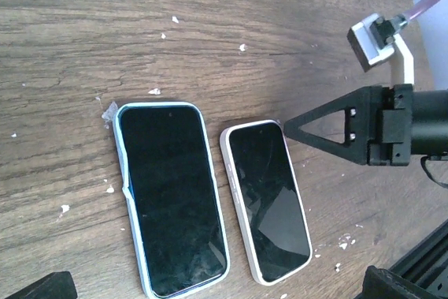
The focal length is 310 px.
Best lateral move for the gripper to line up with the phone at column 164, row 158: left.
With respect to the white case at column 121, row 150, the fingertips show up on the right side of the frame.
